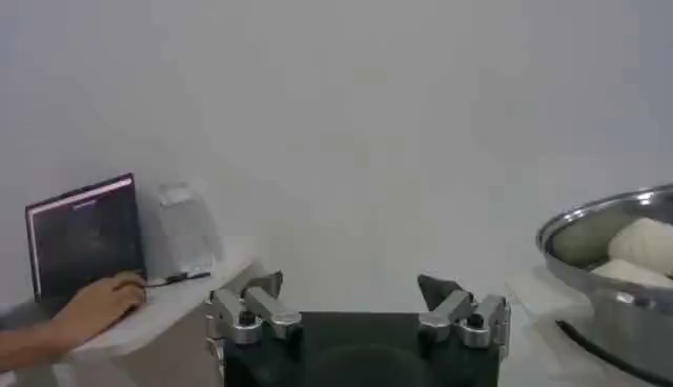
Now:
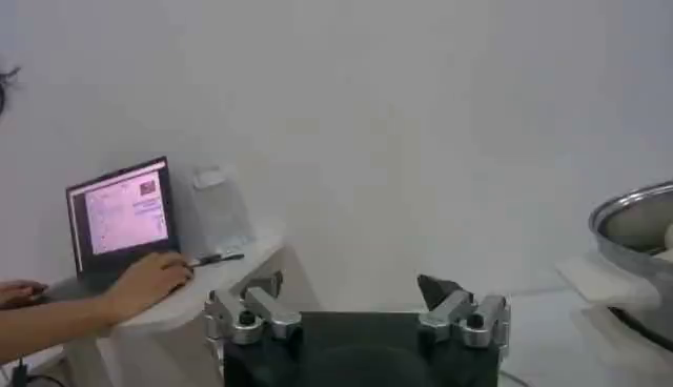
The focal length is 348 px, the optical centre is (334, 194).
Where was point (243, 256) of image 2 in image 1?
[209, 274]
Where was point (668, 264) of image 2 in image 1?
[602, 280]
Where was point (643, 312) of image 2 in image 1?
[584, 326]
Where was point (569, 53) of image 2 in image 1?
[523, 74]
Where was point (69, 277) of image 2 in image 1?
[25, 301]
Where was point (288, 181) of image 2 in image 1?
[257, 197]
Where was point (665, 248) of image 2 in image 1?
[605, 261]
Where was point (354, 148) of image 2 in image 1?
[323, 165]
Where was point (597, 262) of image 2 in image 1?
[544, 277]
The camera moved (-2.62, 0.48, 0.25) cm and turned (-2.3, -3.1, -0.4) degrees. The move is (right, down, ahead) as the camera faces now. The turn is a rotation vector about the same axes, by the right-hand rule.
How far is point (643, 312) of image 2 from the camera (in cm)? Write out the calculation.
Same point in image 1: (584, 326)
Lens distortion: small
With the camera's turn undone = (584, 326) rotated by (2.3, 3.1, 0.4) degrees = (609, 317)
Shift in x = 609 - 643 = -34 px
Pixels from centre = 609 - 334 = 275 px
Depth = (focal length · move right - pixels from centre · move ahead) / shift = (348 · (-2.62) - 275 · 0.25) / (-34) = (-911.76 - 68.75) / (-34) = -980.51 / (-34) = 28.8 cm
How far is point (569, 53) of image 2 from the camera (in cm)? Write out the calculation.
Same point in image 1: (523, 74)
Lens distortion: small
With the camera's turn undone = (523, 74) rotated by (2.3, 3.1, 0.4) degrees = (552, 55)
Shift in x = 552 - 569 = -17 px
Pixels from centre = 552 - 334 = 218 px
Depth = (focal length · move right - pixels from centre · move ahead) / shift = (348 · (-2.62) - 218 · 0.25) / (-17) = (-911.76 - 54.5) / (-17) = -966.26 / (-17) = 56.8 cm
